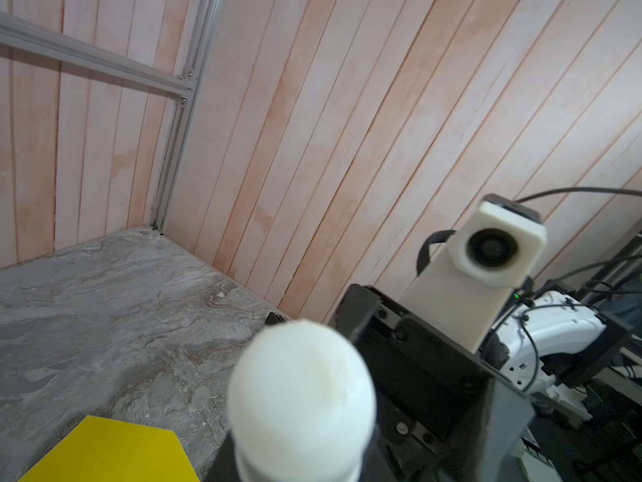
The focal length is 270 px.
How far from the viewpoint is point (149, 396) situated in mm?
402

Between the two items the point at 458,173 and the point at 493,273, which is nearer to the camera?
the point at 493,273

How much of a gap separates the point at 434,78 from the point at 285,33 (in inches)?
13.63

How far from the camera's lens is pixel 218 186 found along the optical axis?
0.754m

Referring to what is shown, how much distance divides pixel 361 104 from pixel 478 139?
0.865 feet

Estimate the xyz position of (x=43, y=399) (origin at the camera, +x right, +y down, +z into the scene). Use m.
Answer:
(-0.383, 0.204, 0.328)

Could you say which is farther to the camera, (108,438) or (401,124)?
(401,124)

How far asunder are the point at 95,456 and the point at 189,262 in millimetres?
453

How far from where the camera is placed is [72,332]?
0.414 metres

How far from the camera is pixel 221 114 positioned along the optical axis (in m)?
0.697

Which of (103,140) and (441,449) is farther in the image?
(103,140)

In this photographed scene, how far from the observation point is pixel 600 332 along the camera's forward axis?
1.216 feet

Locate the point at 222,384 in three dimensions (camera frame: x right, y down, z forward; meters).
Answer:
(-0.185, 0.251, 0.482)

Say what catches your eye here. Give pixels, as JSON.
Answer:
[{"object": "white glue stick", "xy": [302, 400]}]

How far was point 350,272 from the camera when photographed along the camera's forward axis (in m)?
0.758

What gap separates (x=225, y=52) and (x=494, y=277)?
753mm

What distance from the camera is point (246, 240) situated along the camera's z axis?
78.5 cm

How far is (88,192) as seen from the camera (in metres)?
0.556
